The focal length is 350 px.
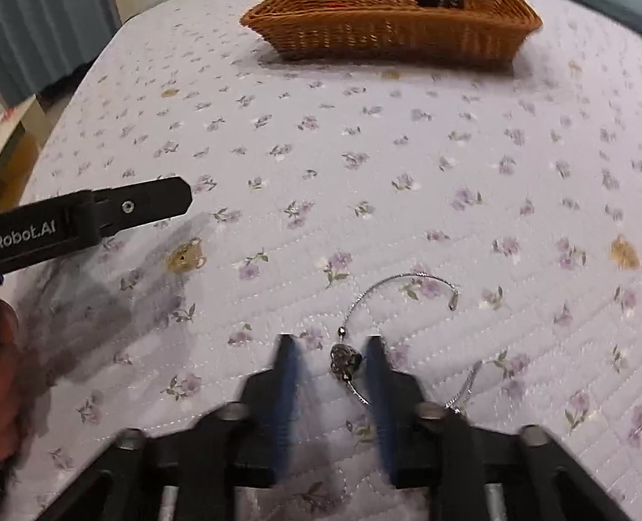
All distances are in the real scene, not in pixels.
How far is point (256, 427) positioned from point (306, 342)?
0.185 feet

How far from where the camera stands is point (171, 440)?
7.1cm

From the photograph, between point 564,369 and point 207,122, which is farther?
point 207,122

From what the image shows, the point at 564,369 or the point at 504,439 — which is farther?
the point at 564,369

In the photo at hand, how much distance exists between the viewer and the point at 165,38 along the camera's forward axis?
454 millimetres

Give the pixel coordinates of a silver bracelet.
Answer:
(345, 362)

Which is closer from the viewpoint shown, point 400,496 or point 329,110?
point 400,496

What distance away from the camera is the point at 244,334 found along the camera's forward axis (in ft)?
0.447

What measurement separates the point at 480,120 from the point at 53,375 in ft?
1.013

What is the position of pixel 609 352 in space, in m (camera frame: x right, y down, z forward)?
(0.122, 0.039, 0.105)

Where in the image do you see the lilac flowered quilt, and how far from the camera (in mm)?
[445,176], 183 mm

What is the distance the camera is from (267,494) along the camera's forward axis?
0.097 metres

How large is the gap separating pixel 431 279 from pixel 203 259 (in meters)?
0.107

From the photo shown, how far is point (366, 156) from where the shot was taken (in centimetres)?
20.1

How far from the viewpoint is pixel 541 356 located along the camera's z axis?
113 millimetres

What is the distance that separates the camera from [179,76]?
323mm

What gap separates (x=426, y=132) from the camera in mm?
212

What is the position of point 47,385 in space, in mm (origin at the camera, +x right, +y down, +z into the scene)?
(-142, 64, 128)

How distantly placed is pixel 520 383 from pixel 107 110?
0.428 m
